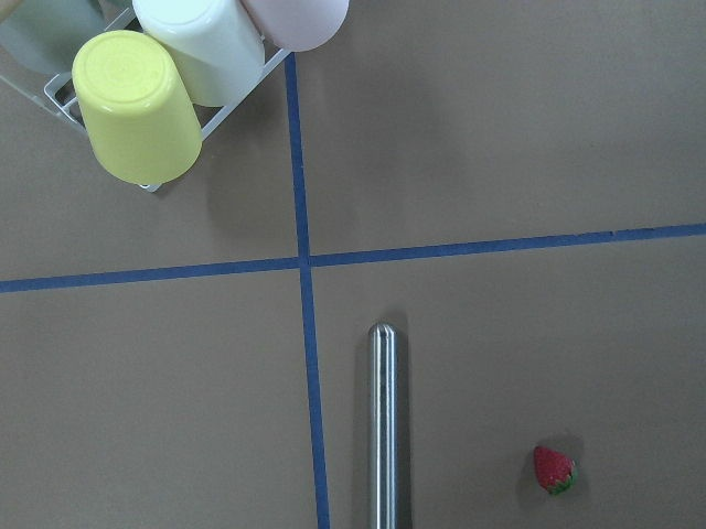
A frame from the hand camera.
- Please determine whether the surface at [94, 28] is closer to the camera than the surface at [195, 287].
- Yep
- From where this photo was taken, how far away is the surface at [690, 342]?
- 43 centimetres
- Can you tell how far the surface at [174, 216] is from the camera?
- 45 centimetres
